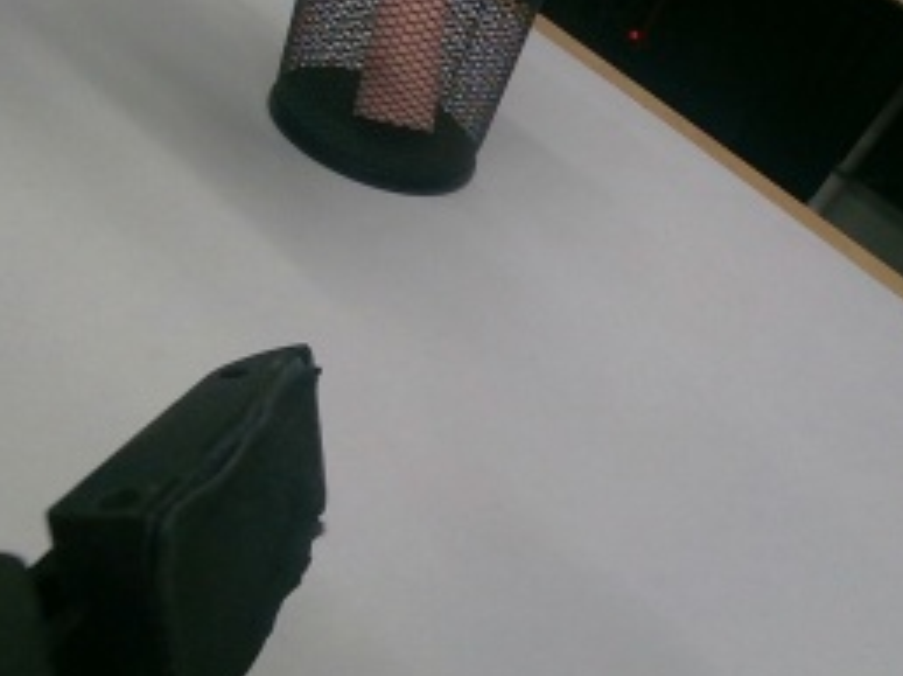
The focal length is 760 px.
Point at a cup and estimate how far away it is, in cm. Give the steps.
Position in the image: (411, 47)
Opposite edges: (295, 9), (513, 63)
Span in pixels = √((513 − 295)² + (63 − 9)²) = 225 px
Actual span ≈ 7.6 cm
Depth = focal length × actual span / span in pixels = 760 × 7.6 / 225 = 25.7 cm
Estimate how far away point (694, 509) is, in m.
0.223
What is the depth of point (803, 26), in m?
1.623
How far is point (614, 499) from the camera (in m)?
0.212
